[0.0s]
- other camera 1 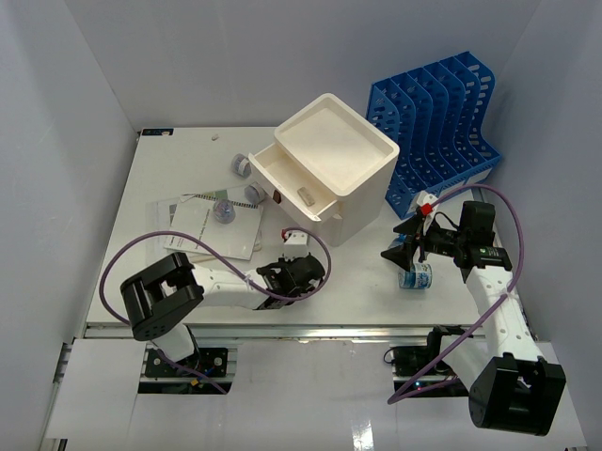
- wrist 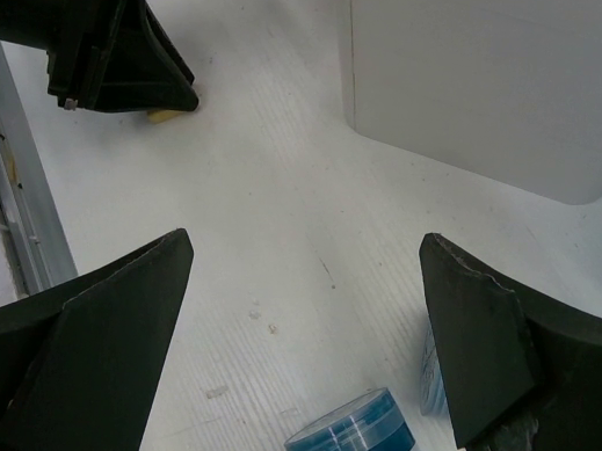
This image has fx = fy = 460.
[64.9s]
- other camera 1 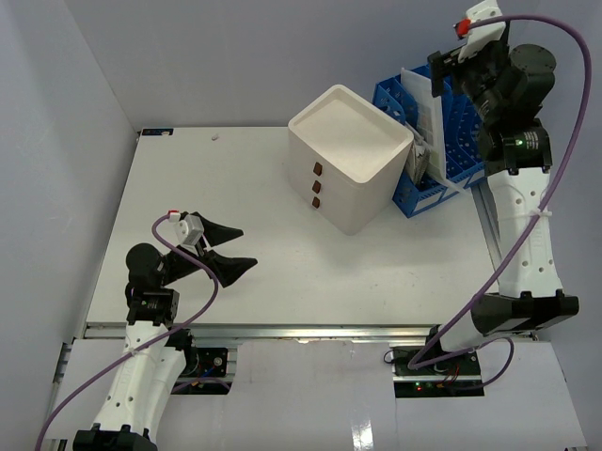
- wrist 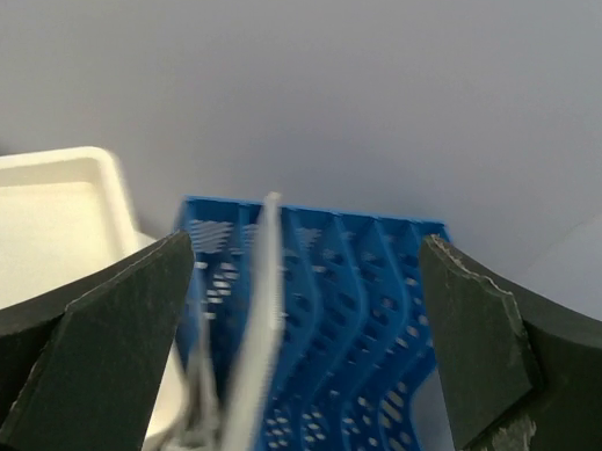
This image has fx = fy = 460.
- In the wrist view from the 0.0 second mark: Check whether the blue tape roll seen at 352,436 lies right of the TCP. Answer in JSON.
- {"answer": true}
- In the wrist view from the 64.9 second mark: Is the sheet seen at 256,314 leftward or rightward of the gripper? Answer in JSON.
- {"answer": "left"}
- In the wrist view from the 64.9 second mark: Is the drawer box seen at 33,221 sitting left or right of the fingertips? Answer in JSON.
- {"answer": "left"}
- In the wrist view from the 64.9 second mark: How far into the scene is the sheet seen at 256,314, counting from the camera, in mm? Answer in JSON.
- {"answer_mm": 351}
